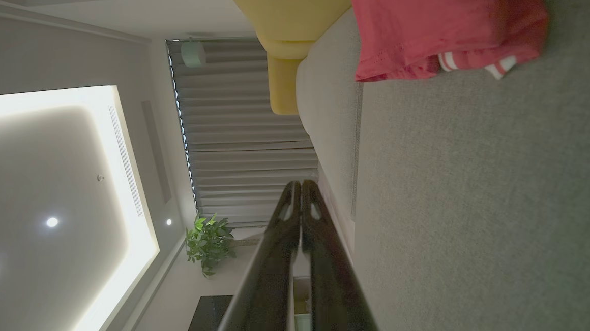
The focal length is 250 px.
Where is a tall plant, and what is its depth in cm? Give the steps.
Position in the image: (209, 237)
Opposite edges: (206, 218), (214, 273)
Size in pixels = sqrt((214 - 206)**2 + (273 - 218)**2) = 56 px
Actual size ~ 76.0 cm
Depth = focal length * actual size / size in pixels = 250 * 76.0 / 56 = 339.3 cm
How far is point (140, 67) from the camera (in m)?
3.12
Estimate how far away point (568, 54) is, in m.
0.10
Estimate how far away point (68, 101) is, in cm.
219.4
